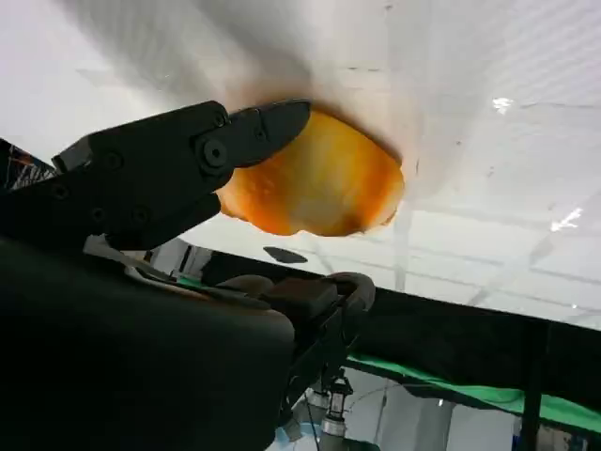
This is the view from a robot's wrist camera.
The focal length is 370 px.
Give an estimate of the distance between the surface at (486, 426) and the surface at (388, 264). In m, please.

1.481

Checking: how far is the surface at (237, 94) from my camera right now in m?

0.163

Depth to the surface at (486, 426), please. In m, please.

1.465

